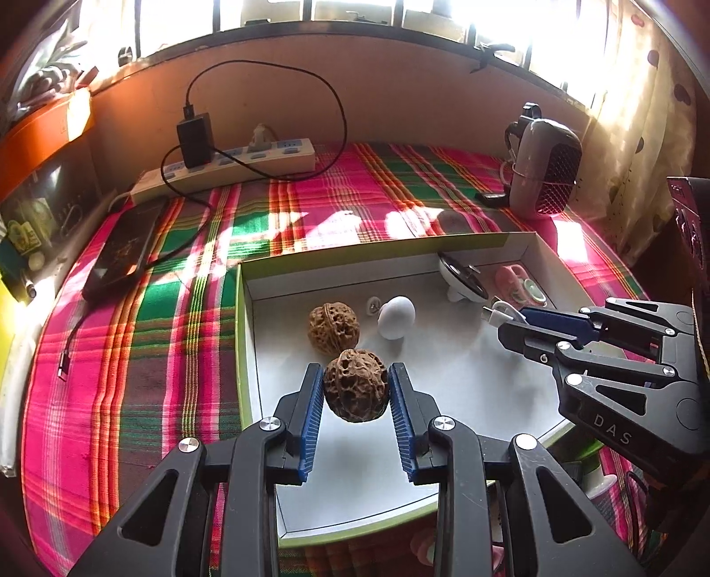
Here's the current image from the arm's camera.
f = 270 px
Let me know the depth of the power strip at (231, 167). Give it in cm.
~27.8cm.
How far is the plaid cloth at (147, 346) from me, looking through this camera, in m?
~0.147m.
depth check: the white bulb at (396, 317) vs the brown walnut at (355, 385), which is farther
The white bulb.
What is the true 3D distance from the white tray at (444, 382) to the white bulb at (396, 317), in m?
~0.048m.
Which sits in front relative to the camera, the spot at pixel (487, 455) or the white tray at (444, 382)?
The spot at pixel (487, 455).
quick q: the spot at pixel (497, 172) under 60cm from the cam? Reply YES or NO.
YES.
